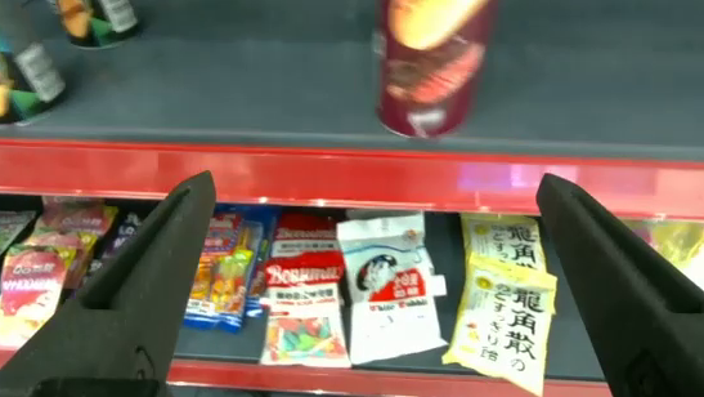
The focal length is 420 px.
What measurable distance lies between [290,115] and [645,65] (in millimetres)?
298

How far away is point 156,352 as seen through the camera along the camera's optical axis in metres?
0.085

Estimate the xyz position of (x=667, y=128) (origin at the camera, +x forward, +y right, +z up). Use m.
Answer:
(0.299, 0.217, 0.048)

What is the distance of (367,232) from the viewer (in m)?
0.690

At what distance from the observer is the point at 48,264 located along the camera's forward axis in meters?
0.680

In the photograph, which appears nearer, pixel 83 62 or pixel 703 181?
pixel 703 181

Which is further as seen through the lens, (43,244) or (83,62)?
(43,244)

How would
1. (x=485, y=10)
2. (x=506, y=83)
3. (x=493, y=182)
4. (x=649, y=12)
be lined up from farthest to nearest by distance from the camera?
(x=649, y=12), (x=506, y=83), (x=493, y=182), (x=485, y=10)

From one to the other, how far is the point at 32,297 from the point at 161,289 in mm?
747

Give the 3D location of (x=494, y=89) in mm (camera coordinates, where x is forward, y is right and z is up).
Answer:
(329, 110, 83)

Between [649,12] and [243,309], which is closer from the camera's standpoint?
[649,12]

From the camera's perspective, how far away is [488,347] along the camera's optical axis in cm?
60.0

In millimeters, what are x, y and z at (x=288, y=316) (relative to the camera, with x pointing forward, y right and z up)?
(632, -93, -176)

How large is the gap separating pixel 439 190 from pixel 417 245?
40.9cm

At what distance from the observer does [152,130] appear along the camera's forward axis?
29.7 centimetres

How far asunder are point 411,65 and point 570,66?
18.5cm

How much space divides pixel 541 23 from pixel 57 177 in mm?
435

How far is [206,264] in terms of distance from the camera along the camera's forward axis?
679 mm

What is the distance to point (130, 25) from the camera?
0.390 meters

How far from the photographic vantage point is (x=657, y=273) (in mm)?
86

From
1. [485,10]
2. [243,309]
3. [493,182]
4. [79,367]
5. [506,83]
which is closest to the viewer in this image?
[79,367]

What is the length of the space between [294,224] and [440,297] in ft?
0.911

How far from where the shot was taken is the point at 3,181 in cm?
30.4
